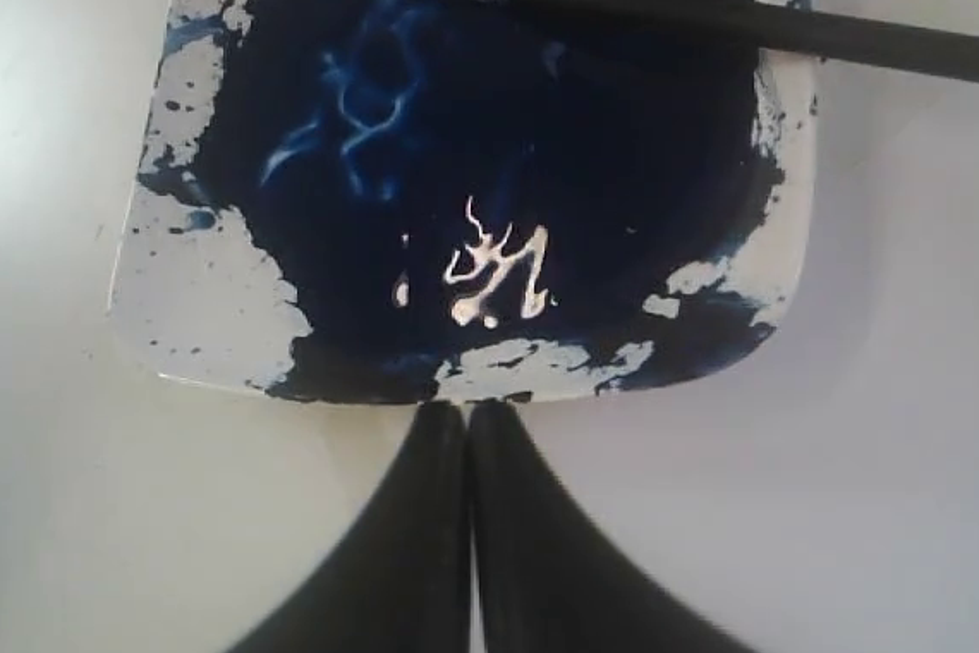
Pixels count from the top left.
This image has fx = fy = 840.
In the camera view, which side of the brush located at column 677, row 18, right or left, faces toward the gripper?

left

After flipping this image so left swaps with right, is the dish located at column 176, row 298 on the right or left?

right

